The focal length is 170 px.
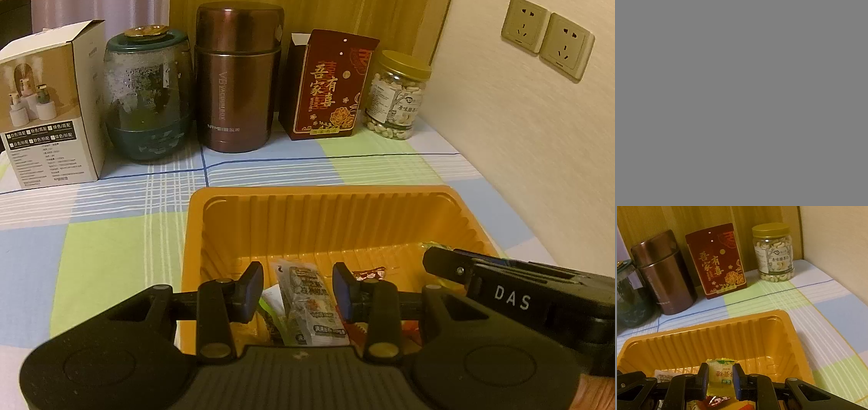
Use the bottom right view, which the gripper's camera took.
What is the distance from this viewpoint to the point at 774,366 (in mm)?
241

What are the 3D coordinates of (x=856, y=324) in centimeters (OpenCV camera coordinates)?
(21.6, 2.4, 27.7)

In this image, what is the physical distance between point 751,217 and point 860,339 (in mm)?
388

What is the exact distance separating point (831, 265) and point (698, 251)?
333 mm

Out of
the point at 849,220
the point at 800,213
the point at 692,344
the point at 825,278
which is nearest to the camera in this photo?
the point at 692,344

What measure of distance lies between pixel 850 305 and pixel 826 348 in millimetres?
137

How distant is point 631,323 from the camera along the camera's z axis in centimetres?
37.3

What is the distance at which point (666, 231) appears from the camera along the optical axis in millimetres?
325

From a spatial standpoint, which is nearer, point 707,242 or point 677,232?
point 707,242

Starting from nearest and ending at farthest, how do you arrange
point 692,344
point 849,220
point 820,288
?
point 692,344
point 849,220
point 820,288

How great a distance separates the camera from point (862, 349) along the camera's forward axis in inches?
9.11

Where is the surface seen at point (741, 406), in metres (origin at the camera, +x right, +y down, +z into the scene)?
(0.002, 0.126, 0.201)

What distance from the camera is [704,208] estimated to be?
15.28 inches

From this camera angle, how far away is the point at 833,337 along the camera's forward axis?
26.5 centimetres

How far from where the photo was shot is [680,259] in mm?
371

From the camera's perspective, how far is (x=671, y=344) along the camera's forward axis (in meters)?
0.248

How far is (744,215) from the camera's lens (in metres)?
0.425

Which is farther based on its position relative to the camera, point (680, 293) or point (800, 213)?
point (800, 213)

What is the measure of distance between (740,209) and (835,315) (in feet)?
1.123

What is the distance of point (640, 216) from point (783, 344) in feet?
1.435

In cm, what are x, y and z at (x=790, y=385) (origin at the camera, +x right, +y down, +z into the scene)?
(2.6, 3.9, 8.1)

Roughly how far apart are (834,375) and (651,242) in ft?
1.347

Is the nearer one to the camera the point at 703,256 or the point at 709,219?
the point at 703,256
